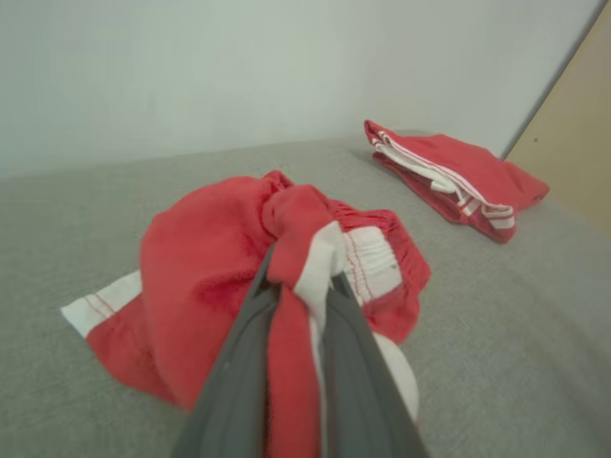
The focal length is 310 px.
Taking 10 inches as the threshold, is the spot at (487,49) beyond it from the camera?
yes

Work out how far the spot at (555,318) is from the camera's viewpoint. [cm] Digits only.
24.6

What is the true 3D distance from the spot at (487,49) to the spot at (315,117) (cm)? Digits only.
49.2

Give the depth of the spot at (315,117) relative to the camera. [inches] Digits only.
22.5

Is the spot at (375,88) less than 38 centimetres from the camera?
no

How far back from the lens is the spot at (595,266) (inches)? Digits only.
12.9

